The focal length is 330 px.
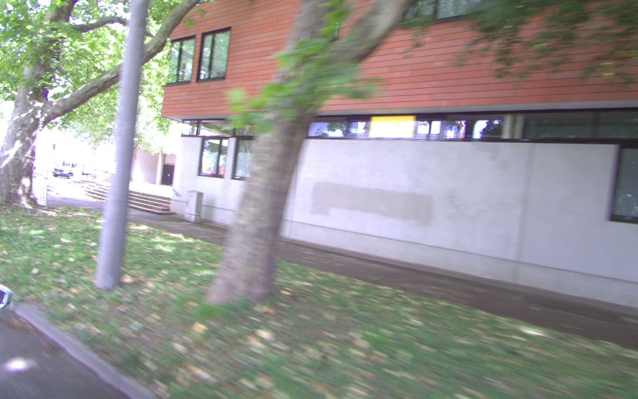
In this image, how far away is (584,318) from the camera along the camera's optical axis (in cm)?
556

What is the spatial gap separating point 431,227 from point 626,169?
4053 millimetres

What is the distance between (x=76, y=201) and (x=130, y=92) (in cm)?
1460

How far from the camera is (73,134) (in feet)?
77.5

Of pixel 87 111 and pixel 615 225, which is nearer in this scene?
pixel 615 225

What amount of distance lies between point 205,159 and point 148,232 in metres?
5.79

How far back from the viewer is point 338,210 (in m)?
10.0

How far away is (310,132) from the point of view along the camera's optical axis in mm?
3435

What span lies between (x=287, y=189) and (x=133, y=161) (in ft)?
6.44

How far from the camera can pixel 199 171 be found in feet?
44.4

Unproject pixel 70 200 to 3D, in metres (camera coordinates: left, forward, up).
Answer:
(11.46, 15.04, 0.35)

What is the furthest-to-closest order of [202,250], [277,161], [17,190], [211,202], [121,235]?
[211,202]
[17,190]
[202,250]
[121,235]
[277,161]

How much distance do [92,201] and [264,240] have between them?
54.2 feet

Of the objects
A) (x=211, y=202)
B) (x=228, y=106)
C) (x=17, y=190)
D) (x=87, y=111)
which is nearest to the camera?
(x=228, y=106)

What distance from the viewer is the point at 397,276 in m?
7.15

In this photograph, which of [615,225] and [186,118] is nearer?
[615,225]

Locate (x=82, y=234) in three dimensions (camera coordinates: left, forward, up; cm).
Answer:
(494, 683, -53)

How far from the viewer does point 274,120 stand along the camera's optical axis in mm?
3253

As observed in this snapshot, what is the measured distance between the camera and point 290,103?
107 inches

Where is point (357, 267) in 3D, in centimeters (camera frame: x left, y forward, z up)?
(-86, 772, -133)

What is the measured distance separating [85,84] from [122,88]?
8.18m

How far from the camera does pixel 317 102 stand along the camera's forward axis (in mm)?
2071

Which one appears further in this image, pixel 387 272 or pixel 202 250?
pixel 387 272
